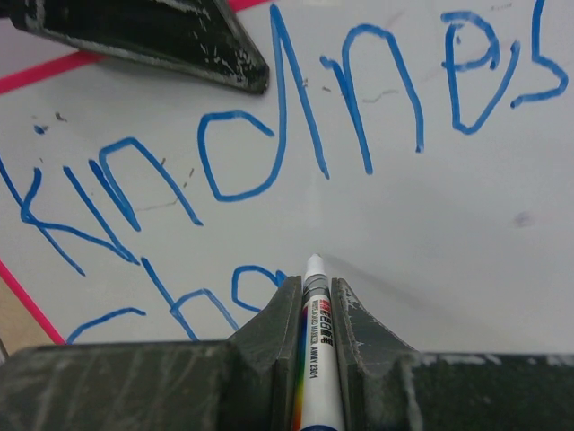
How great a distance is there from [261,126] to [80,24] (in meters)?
0.07

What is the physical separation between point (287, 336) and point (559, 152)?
158 millimetres

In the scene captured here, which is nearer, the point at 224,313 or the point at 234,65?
the point at 234,65

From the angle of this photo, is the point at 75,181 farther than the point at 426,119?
Yes

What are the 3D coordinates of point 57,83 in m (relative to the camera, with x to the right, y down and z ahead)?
(-0.095, -0.055, 0.171)

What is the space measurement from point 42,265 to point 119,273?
0.128 ft

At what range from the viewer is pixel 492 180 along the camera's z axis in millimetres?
174

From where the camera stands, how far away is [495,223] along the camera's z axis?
0.18 metres

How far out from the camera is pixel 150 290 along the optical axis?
0.698 feet

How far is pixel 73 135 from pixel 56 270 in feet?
0.25

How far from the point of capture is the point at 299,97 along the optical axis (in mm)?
166

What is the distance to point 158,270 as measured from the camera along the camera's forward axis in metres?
0.21

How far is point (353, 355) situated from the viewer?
73 millimetres

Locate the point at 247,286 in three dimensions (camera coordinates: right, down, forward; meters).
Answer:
(-0.020, 0.038, 0.208)

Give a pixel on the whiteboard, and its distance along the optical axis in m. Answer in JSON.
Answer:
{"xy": [518, 268], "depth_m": 0.192}

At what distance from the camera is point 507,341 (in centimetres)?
21.2

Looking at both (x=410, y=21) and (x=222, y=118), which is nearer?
(x=410, y=21)

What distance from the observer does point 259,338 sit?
3.36 inches
